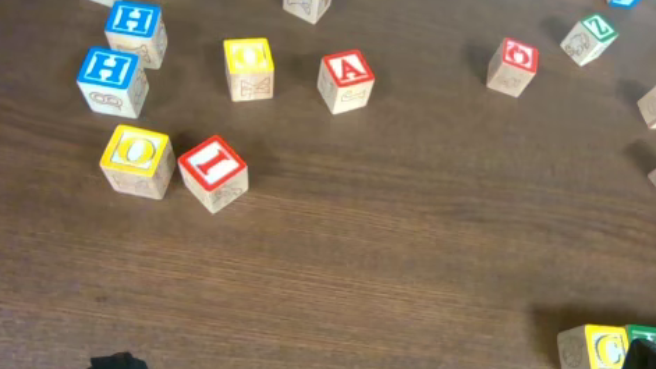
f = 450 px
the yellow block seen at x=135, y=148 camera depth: 263 millimeters
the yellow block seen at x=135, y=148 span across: 30 millimeters
